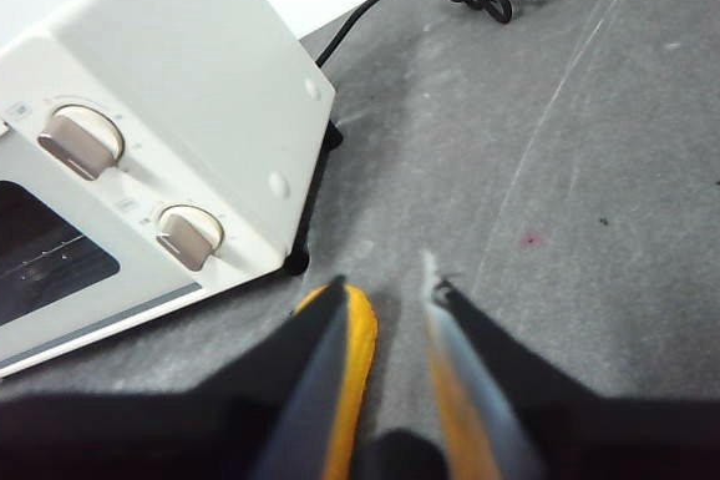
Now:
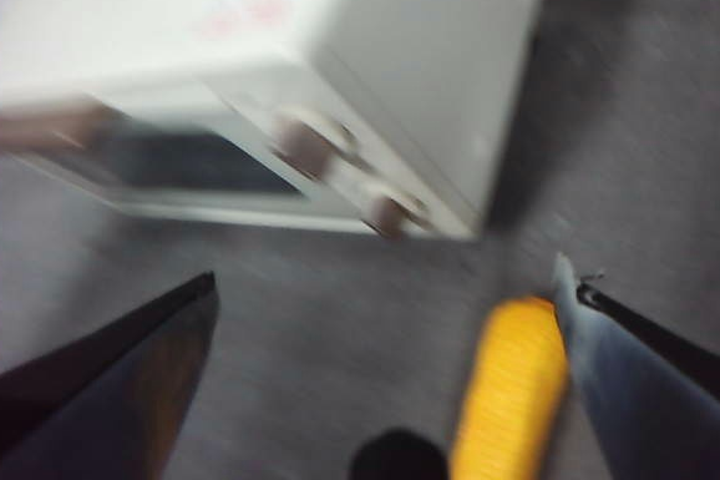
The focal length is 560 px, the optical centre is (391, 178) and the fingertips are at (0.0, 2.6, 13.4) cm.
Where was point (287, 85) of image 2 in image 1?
[46, 76]
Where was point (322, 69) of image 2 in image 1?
[70, 46]
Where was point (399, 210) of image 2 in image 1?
[200, 239]
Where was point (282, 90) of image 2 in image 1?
[45, 85]
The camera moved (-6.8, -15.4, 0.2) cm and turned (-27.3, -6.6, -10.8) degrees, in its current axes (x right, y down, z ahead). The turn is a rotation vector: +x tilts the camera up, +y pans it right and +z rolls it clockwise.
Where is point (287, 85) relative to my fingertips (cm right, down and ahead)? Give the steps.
Match in image 1: (46, 76)
Lens distortion: small
Corrected for the turn = (46, 76) rotated by (27.3, 6.6, 10.8) degrees = (111, -310)
Shift in y = -310 - 85 = -395 px
Pixels from centre = -310 - 178 = -488 px
Depth = (focal length · move down - pixels from centre · move ahead) / shift = (560 · (-15.4) - (-488) · 0.2) / (-395) = (-8624 - (-97.6)) / (-395) = -8526.4 / (-395) = 21.6 cm
Right of the camera = (x - centre x) · depth / focal length = (287 - 391) · 21.6 / 560 = -4.0 cm
Down from the camera = (y - centre y) · depth / focal length = (85 - 178) · 21.6 / 560 = -3.6 cm
From the fingertips = (right, down, depth) - fingertips = (-4.0, -3.6, 21.6) - (0.0, 2.6, 13.4) = (-4.0, -6.2, 8.2) cm
Is that point where the fingertips would close? no
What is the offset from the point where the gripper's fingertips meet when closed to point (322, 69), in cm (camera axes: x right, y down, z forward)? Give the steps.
Match in image 1: (70, 46)
Lens distortion: small
Corrected for the turn = (70, 46) rotated by (27.3, 6.6, 10.8) degrees = (136, -353)
Shift in y = -353 - 69 = -422 px
Pixels from centre = -353 - 178 = -531 px
Depth = (focal length · move down - pixels from centre · move ahead) / shift = (560 · (-15.4) - (-531) · 0.2) / (-422) = (-8624 - (-106.2)) / (-422) = -8517.8 / (-422) = 20.2 cm
Right of the camera = (x - centre x) · depth / focal length = (322 - 391) · 20.2 / 560 = -2.5 cm
Down from the camera = (y - centre y) · depth / focal length = (69 - 178) · 20.2 / 560 = -3.9 cm
From the fingertips = (right, down, depth) - fingertips = (-2.5, -3.9, 20.2) - (0.0, 2.6, 13.4) = (-2.5, -6.5, 6.8) cm
Is that point where the fingertips would close? no
